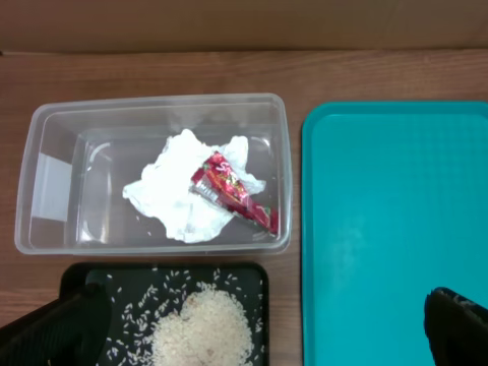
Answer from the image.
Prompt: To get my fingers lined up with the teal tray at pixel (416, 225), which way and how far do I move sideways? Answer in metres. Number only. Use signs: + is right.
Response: 0.204

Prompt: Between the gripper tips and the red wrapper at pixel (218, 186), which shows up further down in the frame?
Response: the gripper tips

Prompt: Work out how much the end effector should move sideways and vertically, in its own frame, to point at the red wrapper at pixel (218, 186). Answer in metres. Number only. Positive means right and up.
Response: (-0.067, -0.120)

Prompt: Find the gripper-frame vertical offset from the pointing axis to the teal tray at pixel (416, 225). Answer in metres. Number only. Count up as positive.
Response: -0.182

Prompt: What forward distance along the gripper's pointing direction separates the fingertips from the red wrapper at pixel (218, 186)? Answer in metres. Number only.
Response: 0.313

